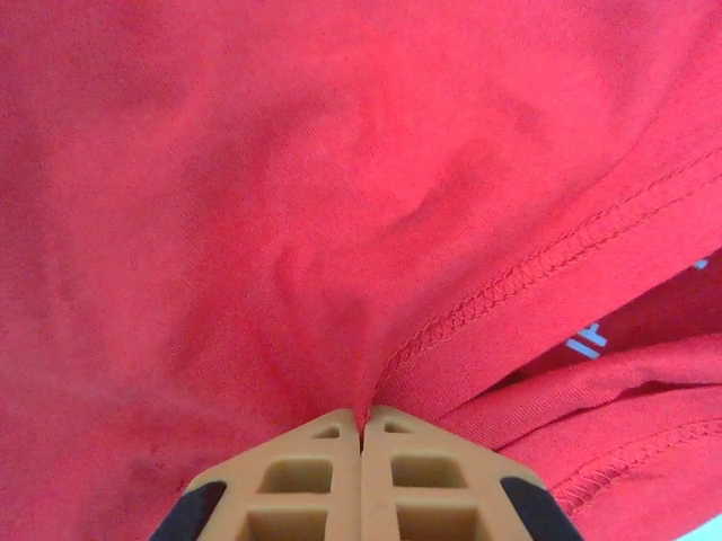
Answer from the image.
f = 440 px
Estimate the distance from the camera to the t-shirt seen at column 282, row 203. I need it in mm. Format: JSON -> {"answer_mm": 105}
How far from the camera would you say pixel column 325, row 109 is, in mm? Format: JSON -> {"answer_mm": 102}
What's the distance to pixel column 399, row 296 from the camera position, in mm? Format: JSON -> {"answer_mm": 98}
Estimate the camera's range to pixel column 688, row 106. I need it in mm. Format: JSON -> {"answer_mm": 98}
